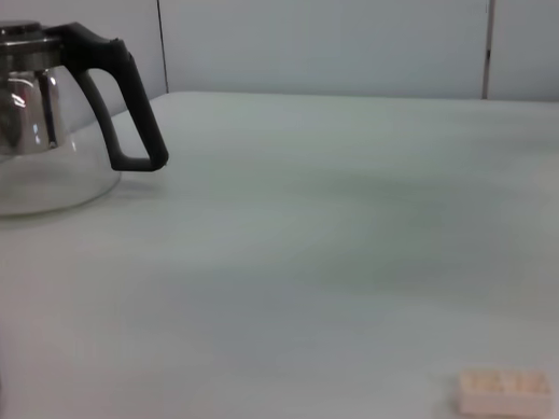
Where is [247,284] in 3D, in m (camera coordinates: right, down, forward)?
(-0.017, 0.040, 0.346)

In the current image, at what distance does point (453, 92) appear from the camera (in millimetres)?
742

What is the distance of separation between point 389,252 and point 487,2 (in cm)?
43.1

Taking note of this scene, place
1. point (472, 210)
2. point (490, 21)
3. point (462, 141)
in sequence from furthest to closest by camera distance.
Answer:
point (490, 21) → point (462, 141) → point (472, 210)

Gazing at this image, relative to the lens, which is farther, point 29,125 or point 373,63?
point 373,63

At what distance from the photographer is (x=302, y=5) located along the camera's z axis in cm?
75.7

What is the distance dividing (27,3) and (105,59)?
0.202 metres

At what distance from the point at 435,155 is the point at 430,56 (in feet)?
0.762

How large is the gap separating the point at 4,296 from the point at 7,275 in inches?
1.01

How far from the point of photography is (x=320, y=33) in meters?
0.762

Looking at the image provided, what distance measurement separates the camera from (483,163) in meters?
0.522

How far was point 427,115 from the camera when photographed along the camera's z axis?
2.193 feet

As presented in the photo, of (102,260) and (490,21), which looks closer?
(102,260)

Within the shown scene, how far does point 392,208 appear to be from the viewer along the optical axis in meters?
0.441

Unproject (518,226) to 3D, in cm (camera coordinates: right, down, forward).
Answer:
(14.6, 1.1, 40.6)

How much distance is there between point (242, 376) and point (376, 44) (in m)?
0.555

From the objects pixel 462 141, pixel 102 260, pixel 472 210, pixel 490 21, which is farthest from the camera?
pixel 490 21

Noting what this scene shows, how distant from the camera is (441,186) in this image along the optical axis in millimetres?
475

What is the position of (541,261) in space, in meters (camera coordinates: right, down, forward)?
(0.142, 0.028, 0.362)

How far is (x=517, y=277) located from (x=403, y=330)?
0.082 m

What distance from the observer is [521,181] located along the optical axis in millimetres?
479

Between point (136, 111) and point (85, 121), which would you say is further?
point (85, 121)

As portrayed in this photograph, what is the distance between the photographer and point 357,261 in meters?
0.368
